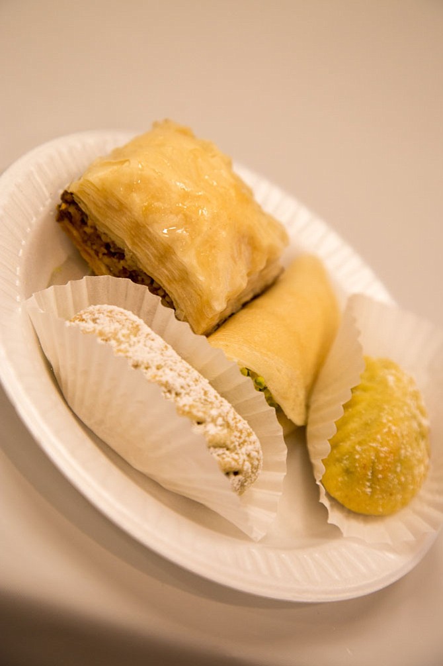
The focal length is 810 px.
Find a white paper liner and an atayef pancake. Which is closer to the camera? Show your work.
White paper liner: at (146, 406), depth ≈ 18.7 cm
Atayef pancake: at (285, 335), depth ≈ 23.6 cm
Comparison: 18.7 < 23.6
Answer: white paper liner
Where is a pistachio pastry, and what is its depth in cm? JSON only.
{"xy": [378, 442], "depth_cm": 22.4}
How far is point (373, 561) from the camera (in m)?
0.209
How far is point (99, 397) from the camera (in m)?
0.191
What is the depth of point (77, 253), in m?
0.235
